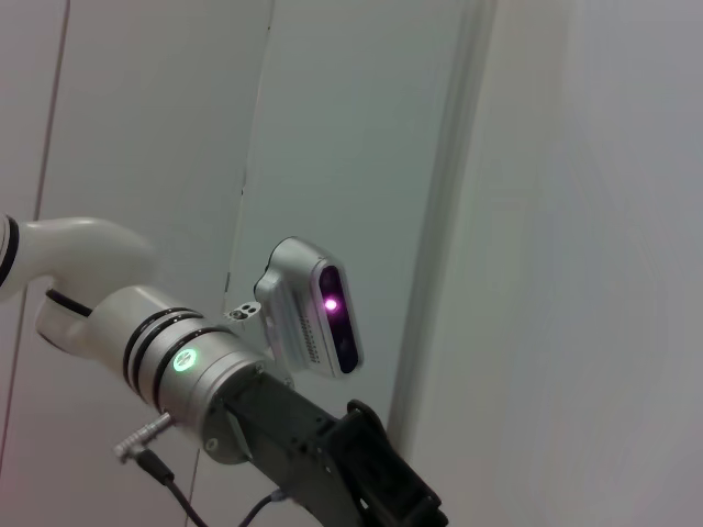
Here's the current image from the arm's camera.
i need the depth for the surface at <203, 21>
Answer in m. Answer in a sentence.

Relative to the camera, the surface at <203, 21> sits at a depth of 1.42 m.

Does the surface at <326, 502> appear closer to the camera than the surface at <221, 289> in this picture? (Y/N)

Y

need distance the surface at <330, 38> to the surface at <221, 289>
Answer in m. Answer in a sentence.

The distance from the surface at <330, 38> to the surface at <221, 289> is 0.59 m.

In this photo, does the surface at <89, 232> lie less than 1 m from the point the shot was taken from? (Y/N)

Y

From the surface at <48, 466>, how far is the surface at <326, 502>, in m? Answer in a sentence.

The 3D distance between the surface at <48, 466> and the surface at <326, 502> comes to 1.39 m.

Given the surface at <62, 326> and the surface at <48, 466>, return the one closer to the camera. Answer in a sentence.

Of the surface at <62, 326> and the surface at <48, 466>, the shallower in depth is the surface at <62, 326>.

